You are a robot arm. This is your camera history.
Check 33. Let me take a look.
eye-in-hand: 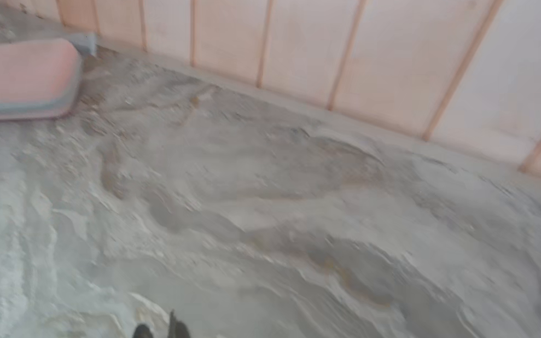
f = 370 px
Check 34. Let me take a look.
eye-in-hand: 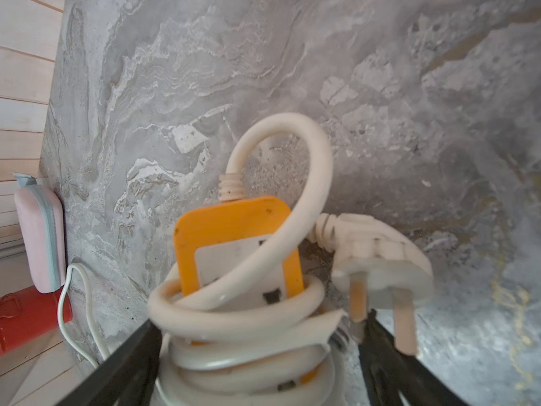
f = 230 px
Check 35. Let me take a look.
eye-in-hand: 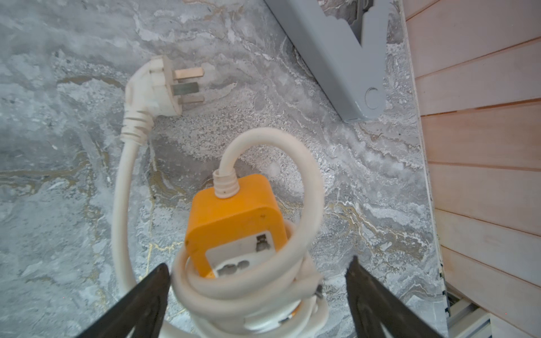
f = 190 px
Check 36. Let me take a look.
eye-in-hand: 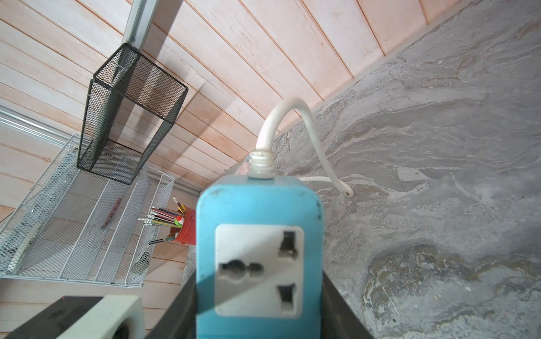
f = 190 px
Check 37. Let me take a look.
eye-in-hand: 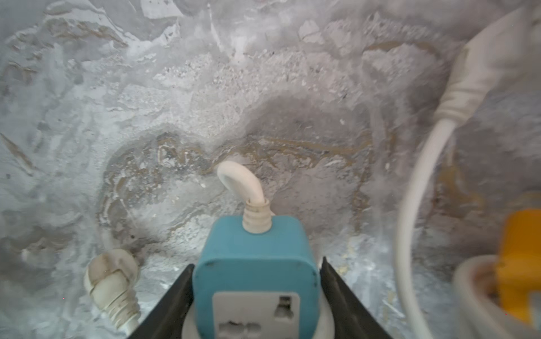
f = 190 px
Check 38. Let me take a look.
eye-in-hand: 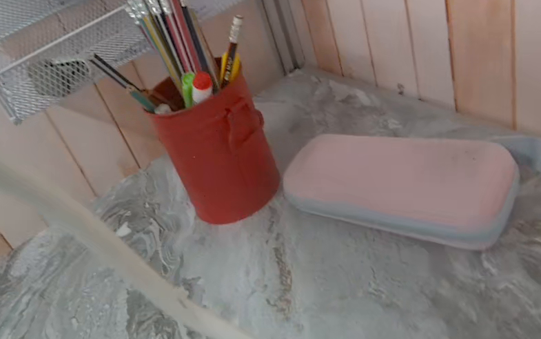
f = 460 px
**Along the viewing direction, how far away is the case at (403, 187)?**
13.1 in

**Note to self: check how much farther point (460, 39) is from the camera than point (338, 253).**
2.8 in

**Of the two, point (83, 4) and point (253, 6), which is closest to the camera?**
Point (83, 4)

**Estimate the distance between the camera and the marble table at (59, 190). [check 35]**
5.2 in

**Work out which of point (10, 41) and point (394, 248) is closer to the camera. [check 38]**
Point (394, 248)

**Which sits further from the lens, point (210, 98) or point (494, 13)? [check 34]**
Point (210, 98)

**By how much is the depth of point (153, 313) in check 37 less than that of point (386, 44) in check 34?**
1.2 in

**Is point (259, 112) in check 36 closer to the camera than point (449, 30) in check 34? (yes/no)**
No

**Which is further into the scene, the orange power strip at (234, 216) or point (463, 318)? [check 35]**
Point (463, 318)

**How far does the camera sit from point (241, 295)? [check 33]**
9.0 in

